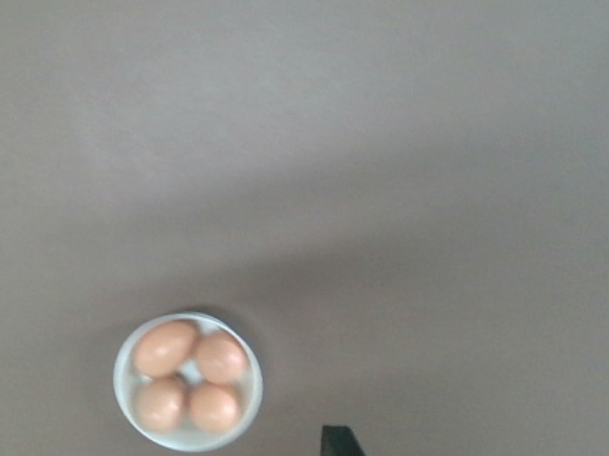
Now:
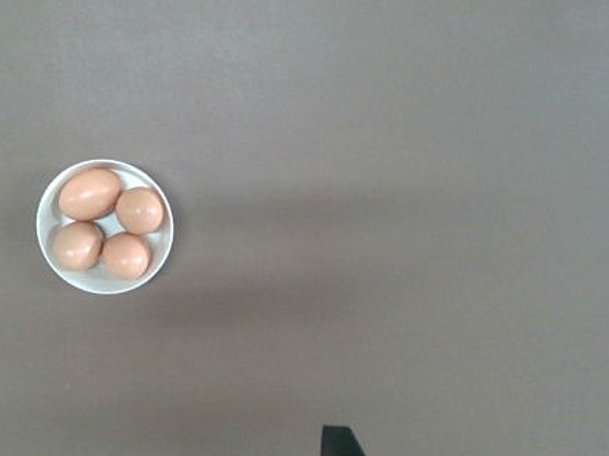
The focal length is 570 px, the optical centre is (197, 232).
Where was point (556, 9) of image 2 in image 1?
out of view
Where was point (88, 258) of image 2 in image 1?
[175, 416]
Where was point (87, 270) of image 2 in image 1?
[176, 429]
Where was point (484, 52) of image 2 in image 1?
[561, 119]
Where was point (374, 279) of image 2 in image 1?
[485, 380]
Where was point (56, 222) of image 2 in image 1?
[135, 380]
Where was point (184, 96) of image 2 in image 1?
[243, 227]
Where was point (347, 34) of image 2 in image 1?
[403, 132]
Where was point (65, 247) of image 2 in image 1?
[149, 409]
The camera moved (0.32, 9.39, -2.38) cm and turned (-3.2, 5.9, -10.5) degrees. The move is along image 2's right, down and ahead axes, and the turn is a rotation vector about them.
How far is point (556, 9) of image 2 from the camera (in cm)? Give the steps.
In image 1: out of view, so can't triangulate
Estimated depth: about 49.2 cm
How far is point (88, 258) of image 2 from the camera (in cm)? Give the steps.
In image 1: (175, 416)
Lens distortion: small
Corrected for the turn = (175, 416) rotated by (3.2, -5.9, 10.5) degrees = (87, 371)
Disparity in y = 371 - 258 = 113 px
Pixels from centre = 371 - 232 = 139 px
Depth = (focal length * move down - pixels from centre * move ahead) / disparity = (570 * 9.39 - 139 * (-2.38)) / 113 = (5352.3 - (-330.82)) / 113 = 5683.12 / 113 = 50.3 cm
